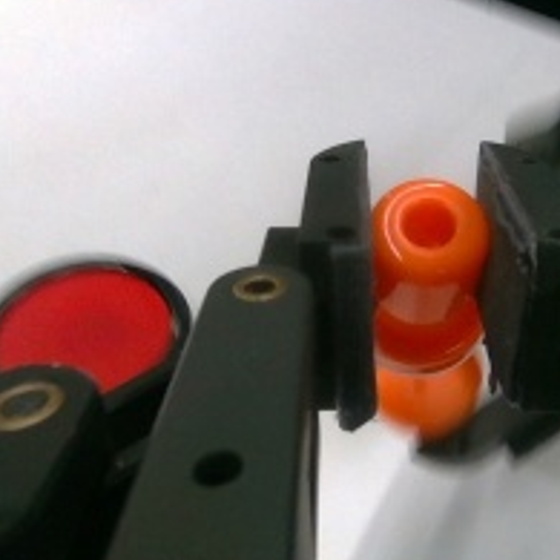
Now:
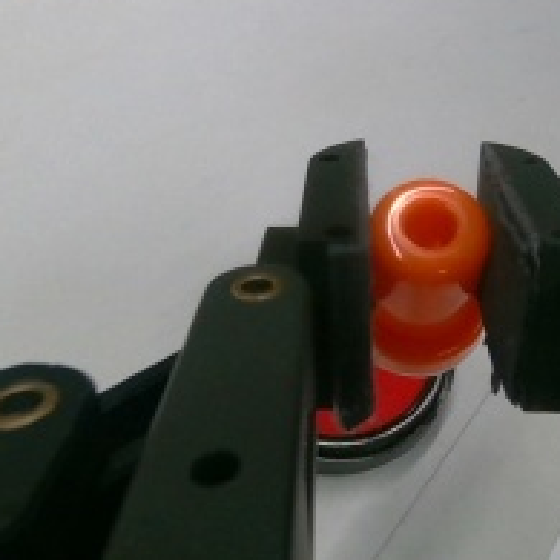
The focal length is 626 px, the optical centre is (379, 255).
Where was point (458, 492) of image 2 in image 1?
hidden
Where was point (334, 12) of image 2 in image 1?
[143, 71]
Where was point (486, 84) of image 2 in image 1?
[272, 128]
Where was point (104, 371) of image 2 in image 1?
out of view
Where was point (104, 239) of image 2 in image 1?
out of view
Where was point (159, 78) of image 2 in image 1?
out of view
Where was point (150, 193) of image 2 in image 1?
out of view
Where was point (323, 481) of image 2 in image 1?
hidden
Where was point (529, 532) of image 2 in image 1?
hidden
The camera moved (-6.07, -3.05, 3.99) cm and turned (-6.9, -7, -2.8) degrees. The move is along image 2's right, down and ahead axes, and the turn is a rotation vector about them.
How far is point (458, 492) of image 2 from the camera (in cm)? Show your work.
Match in image 1: hidden, so can't triangulate
Depth: about 17.0 cm
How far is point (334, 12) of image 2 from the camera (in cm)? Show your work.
Match in image 1: (143, 71)
Lens distortion: small
With the camera's turn undone = (143, 71) rotated by (6.9, 7, 2.8) degrees = (230, -15)
Parallax in x = 230 - 334 = -104 px
Pixels from centre = 230 - 379 = -149 px
Depth = (focal length * move right - pixels from centre * move ahead) / parallax = (626 * (-6.07) - (-149) * 3.99) / (-104) = (-3799.82 - (-594.51)) / (-104) = -3205.31 / (-104) = 30.8 cm
